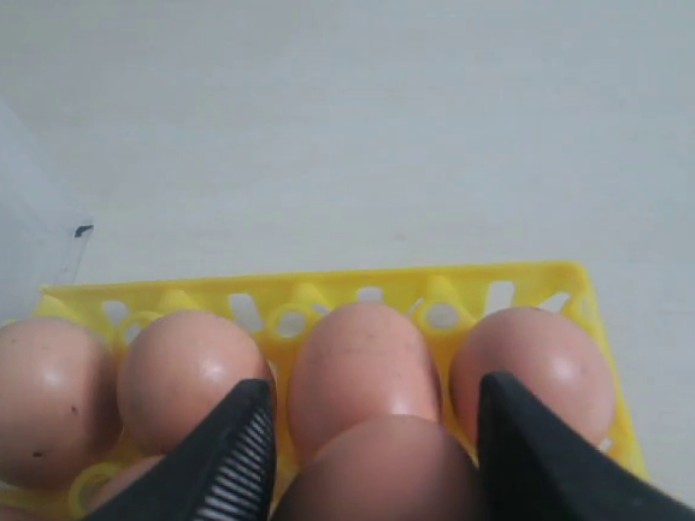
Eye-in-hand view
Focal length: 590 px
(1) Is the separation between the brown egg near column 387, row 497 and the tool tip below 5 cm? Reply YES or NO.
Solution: YES
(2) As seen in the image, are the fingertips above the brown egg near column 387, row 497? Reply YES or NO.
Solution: YES
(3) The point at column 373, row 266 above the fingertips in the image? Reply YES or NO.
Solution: YES
